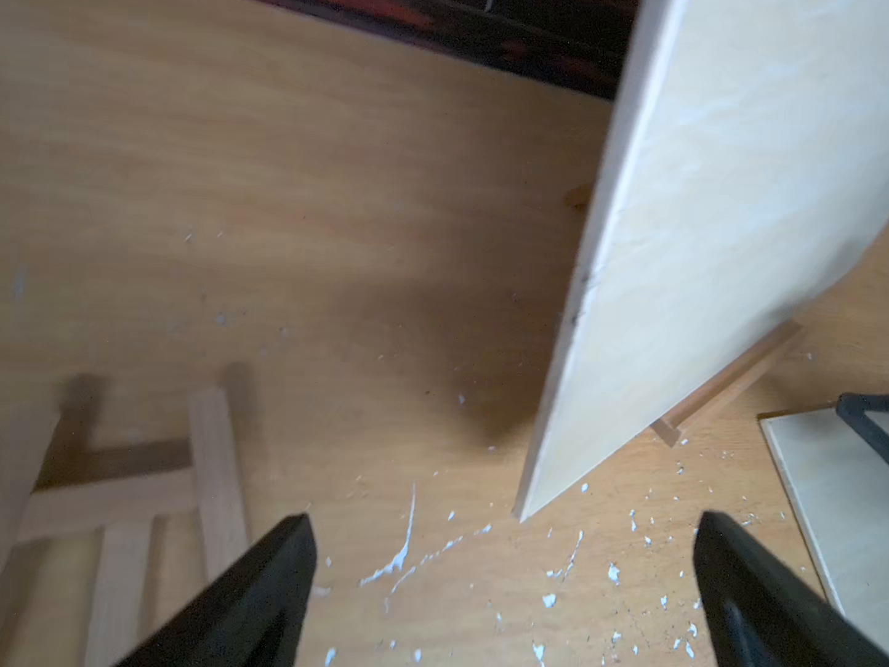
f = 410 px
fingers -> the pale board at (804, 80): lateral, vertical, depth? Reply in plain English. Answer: Relative to the jaws and in their own frame, the pale board at (804, 80) is 96 millimetres right, 88 millimetres up and 82 millimetres forward.
